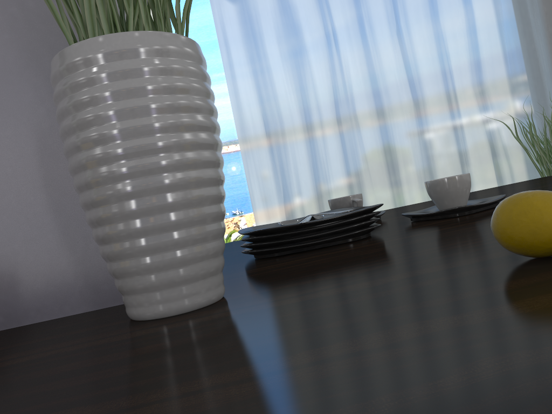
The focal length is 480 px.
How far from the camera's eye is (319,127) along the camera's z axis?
3.60m

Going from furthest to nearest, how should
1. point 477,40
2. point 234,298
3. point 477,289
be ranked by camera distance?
1. point 477,40
2. point 234,298
3. point 477,289

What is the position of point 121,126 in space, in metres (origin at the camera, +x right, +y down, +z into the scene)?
(-0.13, -0.07, 0.39)

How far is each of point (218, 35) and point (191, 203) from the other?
11.2ft

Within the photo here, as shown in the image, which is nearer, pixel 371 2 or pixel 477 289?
pixel 477 289

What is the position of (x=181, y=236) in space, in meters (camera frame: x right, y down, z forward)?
(-0.08, 0.03, 0.41)

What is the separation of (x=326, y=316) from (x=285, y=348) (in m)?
0.06

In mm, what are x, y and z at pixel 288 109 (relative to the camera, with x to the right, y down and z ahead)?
(94, -729, 3564)

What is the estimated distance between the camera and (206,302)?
43cm

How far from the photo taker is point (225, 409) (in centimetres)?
20

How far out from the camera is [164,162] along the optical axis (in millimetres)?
403

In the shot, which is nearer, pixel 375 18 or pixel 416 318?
pixel 416 318

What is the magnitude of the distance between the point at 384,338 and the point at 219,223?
0.77 ft

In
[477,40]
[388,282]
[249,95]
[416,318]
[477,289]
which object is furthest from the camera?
[477,40]

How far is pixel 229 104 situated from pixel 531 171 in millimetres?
2387

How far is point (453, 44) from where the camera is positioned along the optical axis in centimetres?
369

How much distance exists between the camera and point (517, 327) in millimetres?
223

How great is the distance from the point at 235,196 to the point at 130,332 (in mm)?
3340

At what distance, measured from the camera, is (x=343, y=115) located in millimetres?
3595

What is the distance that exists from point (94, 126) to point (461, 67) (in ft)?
12.4

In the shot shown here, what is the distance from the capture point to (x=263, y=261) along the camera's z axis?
0.72m

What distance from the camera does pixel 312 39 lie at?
11.8 feet

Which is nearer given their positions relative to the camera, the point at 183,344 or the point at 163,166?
the point at 183,344
